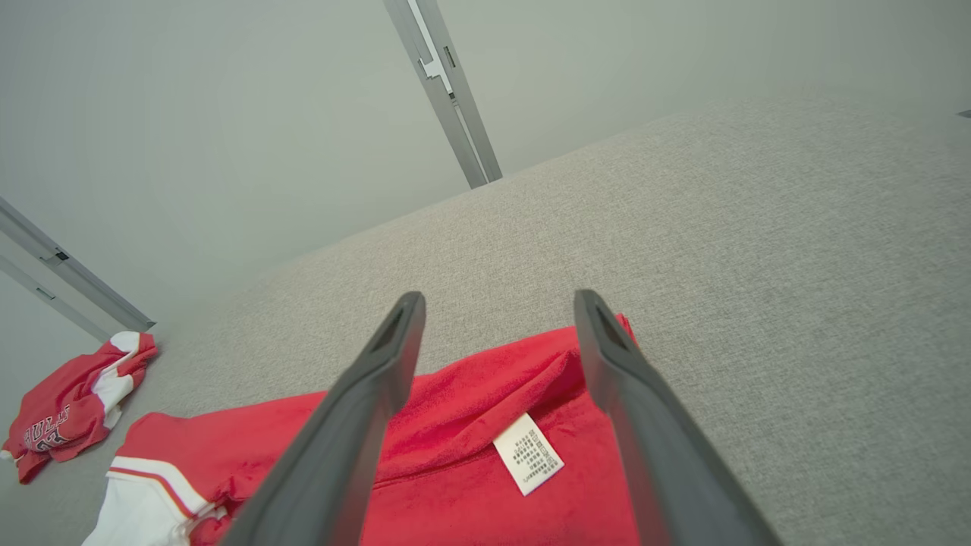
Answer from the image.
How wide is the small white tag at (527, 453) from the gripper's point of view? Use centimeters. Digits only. 2.6
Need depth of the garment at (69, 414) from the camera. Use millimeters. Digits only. 385
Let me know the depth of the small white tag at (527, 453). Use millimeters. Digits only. 192
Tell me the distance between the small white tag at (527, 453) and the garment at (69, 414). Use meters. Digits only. 0.520
